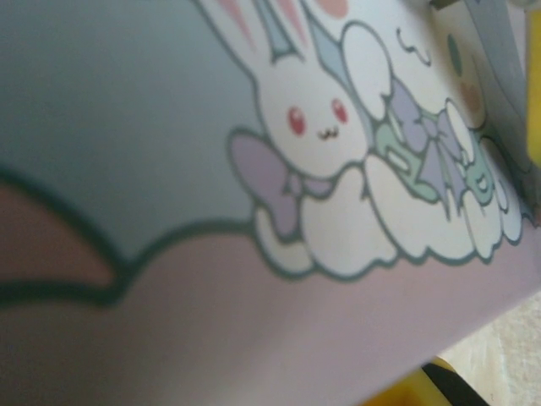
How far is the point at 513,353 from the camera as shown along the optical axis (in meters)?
0.27

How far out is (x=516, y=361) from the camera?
26.5 centimetres

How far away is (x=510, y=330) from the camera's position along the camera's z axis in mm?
272

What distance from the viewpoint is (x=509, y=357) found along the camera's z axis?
0.26m

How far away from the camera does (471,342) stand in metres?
0.22

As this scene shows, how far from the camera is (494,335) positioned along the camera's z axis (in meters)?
0.25
